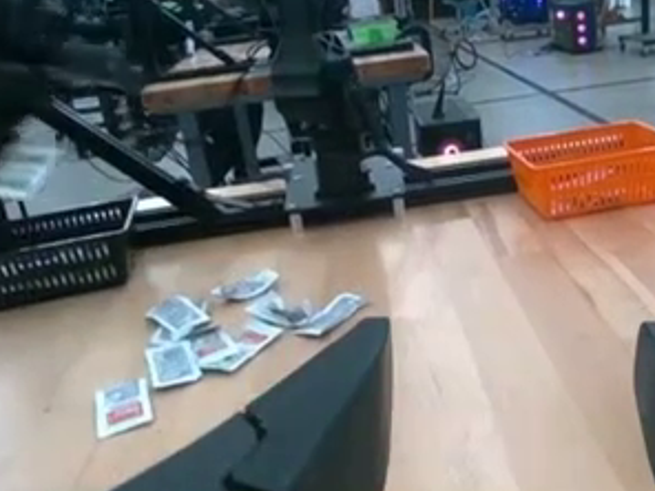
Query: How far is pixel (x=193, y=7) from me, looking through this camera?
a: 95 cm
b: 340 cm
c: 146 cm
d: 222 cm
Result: d
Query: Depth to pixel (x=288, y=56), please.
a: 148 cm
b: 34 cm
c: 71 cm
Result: c
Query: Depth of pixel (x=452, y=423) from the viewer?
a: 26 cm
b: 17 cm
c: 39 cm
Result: c
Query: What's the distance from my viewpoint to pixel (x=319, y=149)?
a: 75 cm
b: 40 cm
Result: a
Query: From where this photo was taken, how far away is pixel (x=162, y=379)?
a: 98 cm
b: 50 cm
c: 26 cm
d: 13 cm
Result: b
